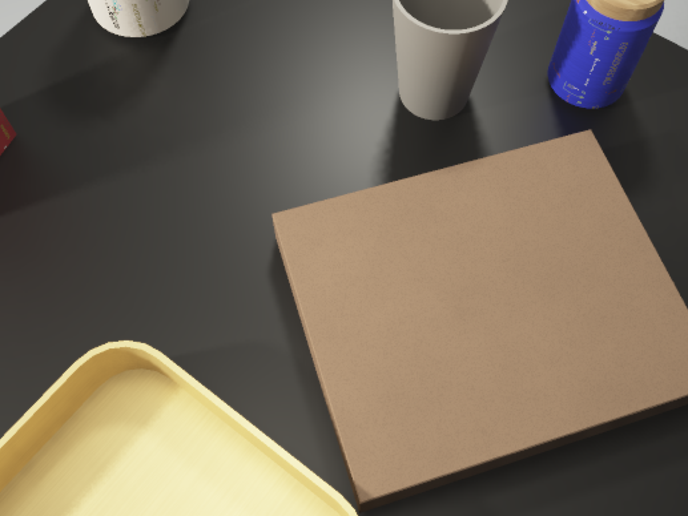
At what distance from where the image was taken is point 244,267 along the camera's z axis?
0.56 meters

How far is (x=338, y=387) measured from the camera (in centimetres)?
48.3

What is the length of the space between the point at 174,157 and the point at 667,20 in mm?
1630

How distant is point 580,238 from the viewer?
1.728 ft

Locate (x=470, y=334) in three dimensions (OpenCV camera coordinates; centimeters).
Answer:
(7.8, 4.7, 49.8)

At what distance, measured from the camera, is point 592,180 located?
546mm

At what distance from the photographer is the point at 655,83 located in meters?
0.63

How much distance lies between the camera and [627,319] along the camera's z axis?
50.2cm

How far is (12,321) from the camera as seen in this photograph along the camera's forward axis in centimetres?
54.1

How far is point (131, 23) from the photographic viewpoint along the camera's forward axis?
625 mm

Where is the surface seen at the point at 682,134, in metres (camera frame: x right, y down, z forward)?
(0.258, -0.094, 0.605)

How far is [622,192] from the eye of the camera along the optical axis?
0.54m

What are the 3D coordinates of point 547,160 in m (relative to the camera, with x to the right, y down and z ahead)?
(0.142, -0.068, 0.553)

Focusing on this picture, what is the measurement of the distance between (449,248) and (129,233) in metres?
0.23

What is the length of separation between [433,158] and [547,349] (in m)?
0.18
